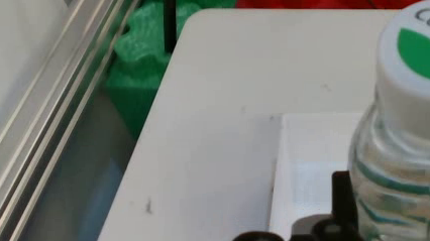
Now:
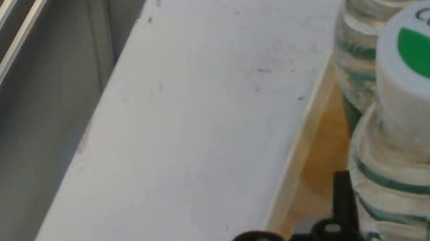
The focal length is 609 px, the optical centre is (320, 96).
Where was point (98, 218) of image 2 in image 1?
out of view
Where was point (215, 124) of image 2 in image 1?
out of view
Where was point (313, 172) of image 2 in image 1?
out of view
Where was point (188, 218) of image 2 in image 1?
out of view
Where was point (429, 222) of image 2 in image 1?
moved
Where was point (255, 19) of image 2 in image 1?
out of view
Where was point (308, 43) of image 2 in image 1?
out of view
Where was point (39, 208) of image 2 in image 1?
out of view
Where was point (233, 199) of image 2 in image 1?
out of view
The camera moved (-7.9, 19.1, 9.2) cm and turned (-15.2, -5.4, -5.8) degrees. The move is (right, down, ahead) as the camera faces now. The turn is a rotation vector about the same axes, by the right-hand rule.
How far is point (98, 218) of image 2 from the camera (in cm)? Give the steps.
Match in image 1: out of view, so can't triangulate
Depth ≈ 37.3 cm
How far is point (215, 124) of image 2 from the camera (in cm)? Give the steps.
Match in image 1: out of view, so can't triangulate
Depth ≈ 39.4 cm
